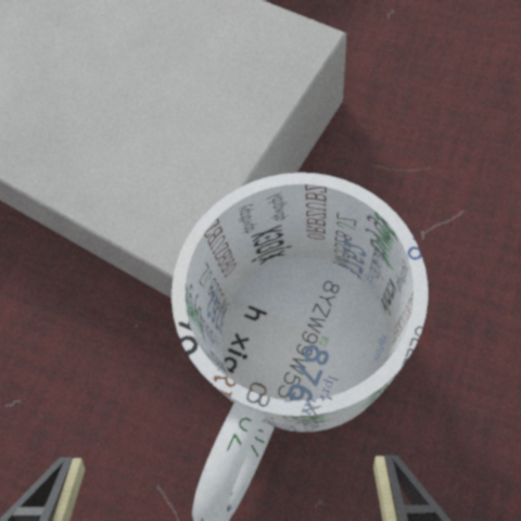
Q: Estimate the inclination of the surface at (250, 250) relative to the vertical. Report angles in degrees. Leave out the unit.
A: 1
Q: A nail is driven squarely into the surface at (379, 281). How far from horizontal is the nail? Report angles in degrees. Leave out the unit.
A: 1
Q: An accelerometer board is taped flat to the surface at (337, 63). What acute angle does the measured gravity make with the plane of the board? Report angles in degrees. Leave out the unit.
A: 0
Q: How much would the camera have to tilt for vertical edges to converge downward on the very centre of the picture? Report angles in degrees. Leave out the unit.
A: 22
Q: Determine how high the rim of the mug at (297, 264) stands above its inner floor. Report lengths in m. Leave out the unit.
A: 0.062
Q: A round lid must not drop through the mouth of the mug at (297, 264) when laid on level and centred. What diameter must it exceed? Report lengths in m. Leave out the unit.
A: 0.069
